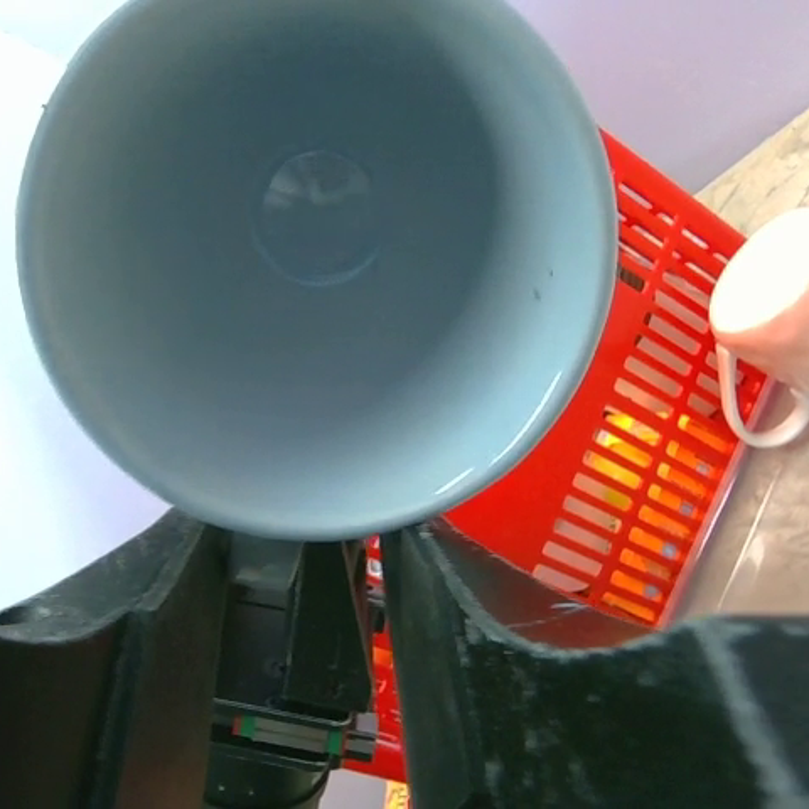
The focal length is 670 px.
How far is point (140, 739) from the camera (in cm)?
7.1
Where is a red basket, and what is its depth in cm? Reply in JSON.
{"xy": [610, 504], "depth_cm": 39.6}
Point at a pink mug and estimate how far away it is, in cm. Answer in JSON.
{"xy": [776, 294], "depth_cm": 32.7}
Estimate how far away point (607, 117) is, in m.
0.615
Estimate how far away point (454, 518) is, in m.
0.382
